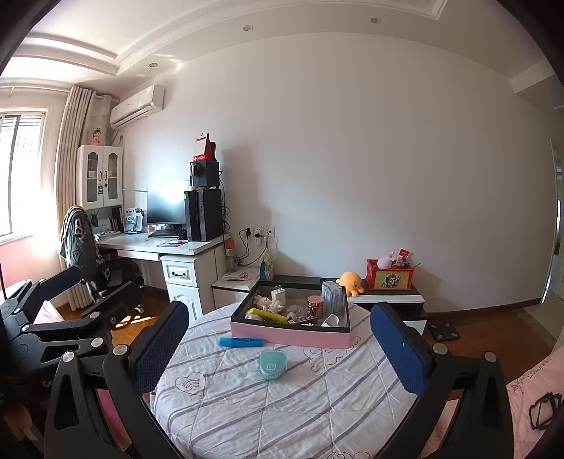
- the blue highlighter at (x=240, y=341) depth beyond the spot at (x=247, y=392): 0.138 m
- measured depth of the round table at (x=282, y=395): 0.315 m
- depth reading for the pink-sided box at (x=289, y=335): 0.461 m
- the teal heart-shaped case at (x=272, y=364) distance from lens: 0.368 m
- the spot at (x=164, y=342) depth value: 0.079 m
- distance camera to the spot at (x=208, y=389): 0.319 m
- estimated depth of the spot at (x=333, y=105): 1.410 m
